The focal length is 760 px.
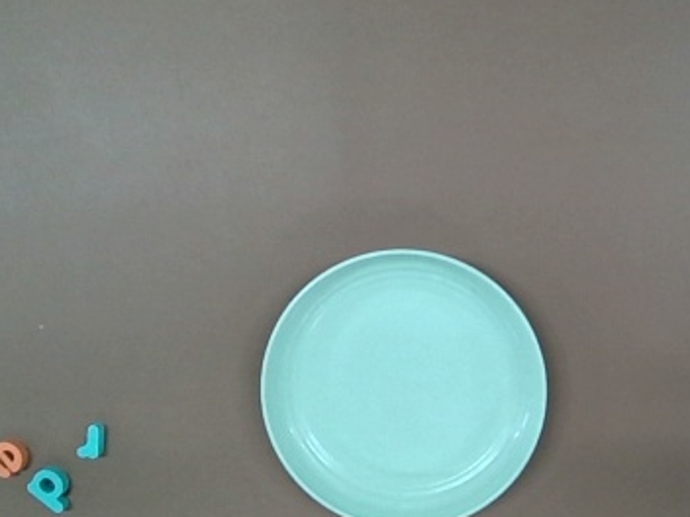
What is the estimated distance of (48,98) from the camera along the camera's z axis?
0.581 m

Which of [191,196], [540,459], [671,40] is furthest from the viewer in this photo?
[191,196]

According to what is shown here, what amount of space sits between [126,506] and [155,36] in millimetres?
347

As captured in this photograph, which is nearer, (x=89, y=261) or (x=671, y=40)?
(x=671, y=40)

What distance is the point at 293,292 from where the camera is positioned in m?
0.559

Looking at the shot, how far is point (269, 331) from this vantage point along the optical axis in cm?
56.4

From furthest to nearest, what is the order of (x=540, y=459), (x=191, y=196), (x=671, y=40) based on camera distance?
(x=191, y=196) → (x=540, y=459) → (x=671, y=40)

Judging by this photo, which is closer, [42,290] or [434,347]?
[434,347]

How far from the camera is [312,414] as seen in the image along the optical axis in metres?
0.554

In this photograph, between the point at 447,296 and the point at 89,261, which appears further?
the point at 89,261

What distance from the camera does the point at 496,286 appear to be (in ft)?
1.662

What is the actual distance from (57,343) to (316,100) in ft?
0.863

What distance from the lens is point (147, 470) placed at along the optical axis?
0.588 meters

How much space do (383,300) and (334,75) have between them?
162mm

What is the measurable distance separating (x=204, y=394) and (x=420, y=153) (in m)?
0.237

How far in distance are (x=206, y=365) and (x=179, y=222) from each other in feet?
0.348

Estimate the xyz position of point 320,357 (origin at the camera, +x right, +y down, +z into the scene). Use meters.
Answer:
(-0.016, 0.071, 0.551)

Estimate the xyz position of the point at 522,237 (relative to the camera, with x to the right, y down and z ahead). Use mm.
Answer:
(126, -15, 526)

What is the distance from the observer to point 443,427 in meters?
0.540

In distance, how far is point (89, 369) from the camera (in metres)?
0.591

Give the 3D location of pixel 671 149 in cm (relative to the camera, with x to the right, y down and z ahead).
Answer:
(22.7, -7.6, 50.4)

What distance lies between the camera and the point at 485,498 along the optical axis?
521 millimetres

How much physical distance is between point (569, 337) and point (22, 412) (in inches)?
16.15
